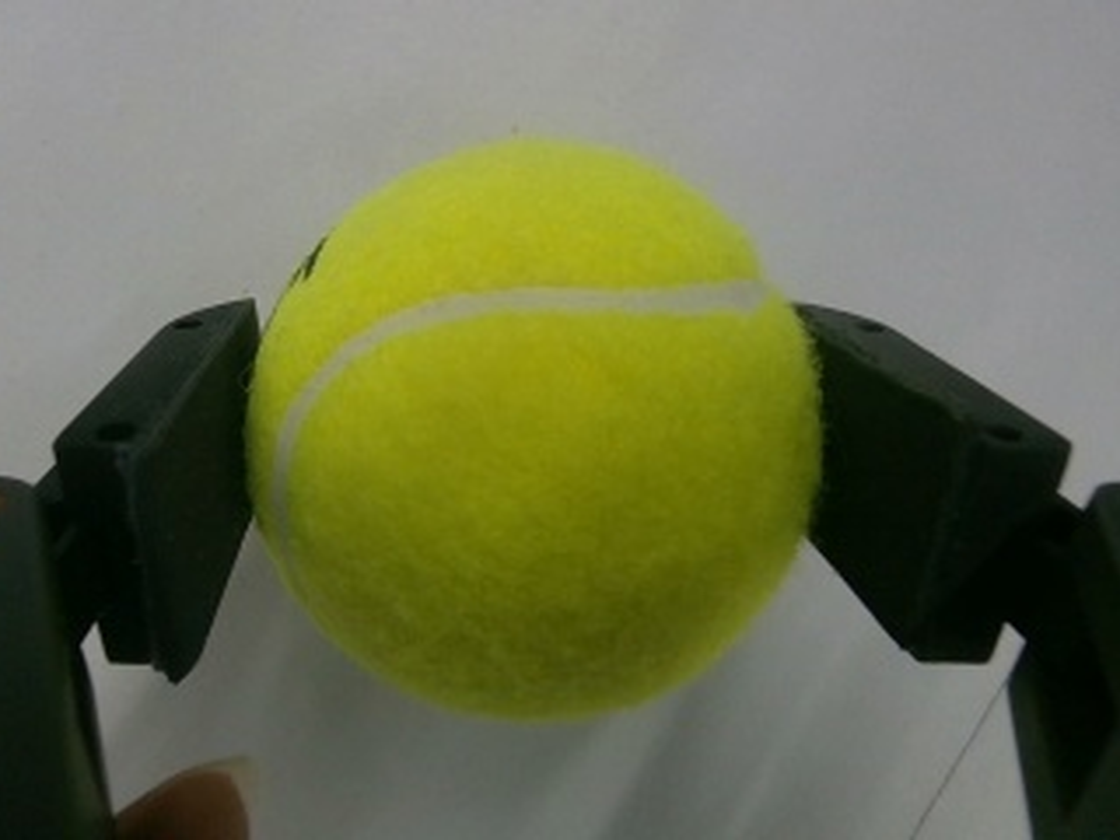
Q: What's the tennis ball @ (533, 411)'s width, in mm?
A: 62 mm
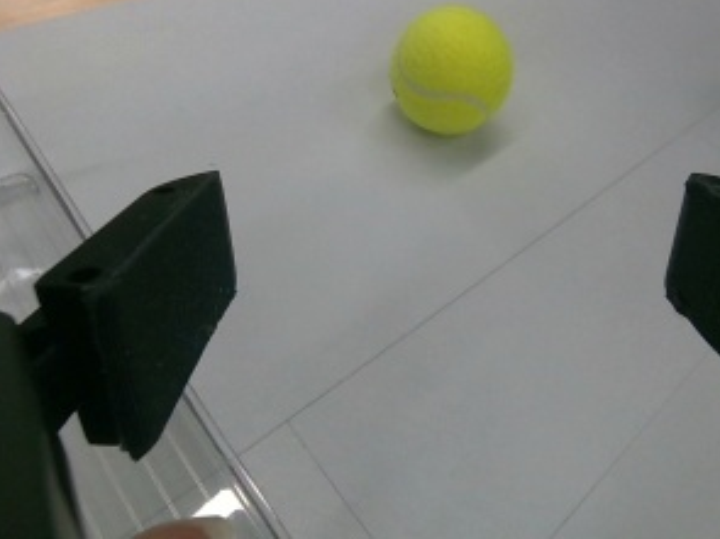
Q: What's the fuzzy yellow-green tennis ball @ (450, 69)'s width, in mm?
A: 62 mm
